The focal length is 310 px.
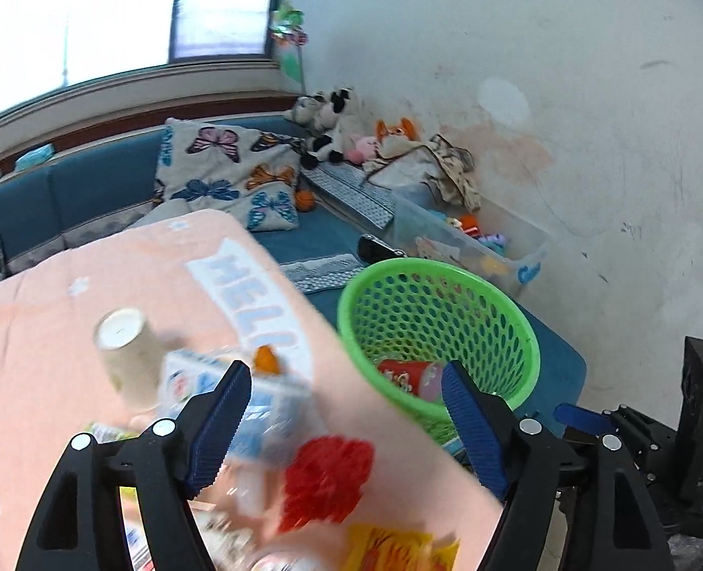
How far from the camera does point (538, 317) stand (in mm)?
901

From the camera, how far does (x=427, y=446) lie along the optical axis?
0.259 metres

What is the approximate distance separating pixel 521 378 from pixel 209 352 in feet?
1.214

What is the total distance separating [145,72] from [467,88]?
1672mm

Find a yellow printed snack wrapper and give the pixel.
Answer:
(396, 564)

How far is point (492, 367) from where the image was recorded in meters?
0.440

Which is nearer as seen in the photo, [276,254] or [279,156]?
[276,254]

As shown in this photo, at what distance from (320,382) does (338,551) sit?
0.167 m

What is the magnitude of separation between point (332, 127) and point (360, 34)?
1.595ft

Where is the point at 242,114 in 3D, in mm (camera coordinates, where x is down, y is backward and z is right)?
(-862, -1350, -545)

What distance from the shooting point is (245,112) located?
53.34 inches

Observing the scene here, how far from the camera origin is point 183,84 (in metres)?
1.363

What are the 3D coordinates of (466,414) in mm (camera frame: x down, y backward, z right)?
(44, -95, 39)

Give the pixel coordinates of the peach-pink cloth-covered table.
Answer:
(39, 345)

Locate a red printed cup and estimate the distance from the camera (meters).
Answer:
[409,377], 0.497 meters

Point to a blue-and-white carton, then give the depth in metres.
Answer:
(203,378), 0.186 metres

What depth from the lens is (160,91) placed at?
4.249 ft

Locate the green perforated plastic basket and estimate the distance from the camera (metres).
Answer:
[439,340], 0.534 metres

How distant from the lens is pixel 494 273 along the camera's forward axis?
0.717 meters

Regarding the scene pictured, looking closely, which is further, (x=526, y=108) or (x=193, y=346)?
(x=526, y=108)

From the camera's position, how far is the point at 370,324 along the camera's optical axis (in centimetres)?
48.9

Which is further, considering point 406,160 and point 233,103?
point 233,103

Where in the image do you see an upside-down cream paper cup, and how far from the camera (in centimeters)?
(122,351), 19.7 centimeters
